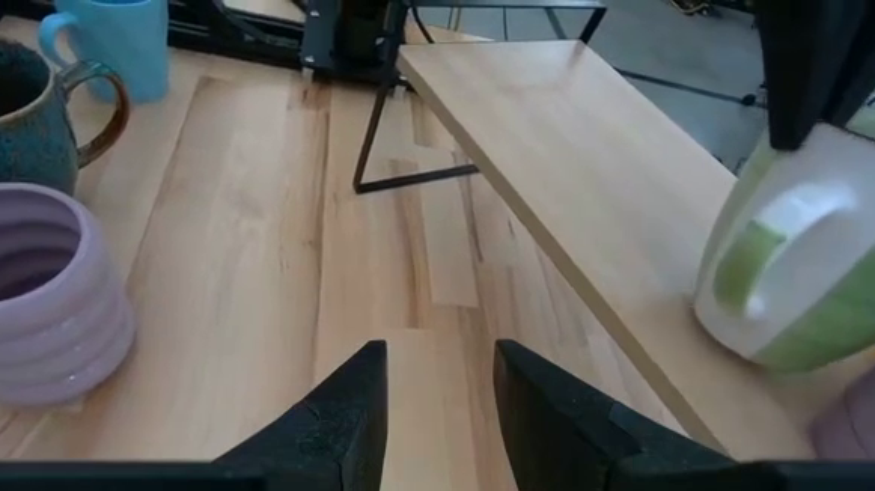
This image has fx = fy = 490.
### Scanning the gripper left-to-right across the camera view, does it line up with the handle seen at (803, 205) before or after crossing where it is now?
after

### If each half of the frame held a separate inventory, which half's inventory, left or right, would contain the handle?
right

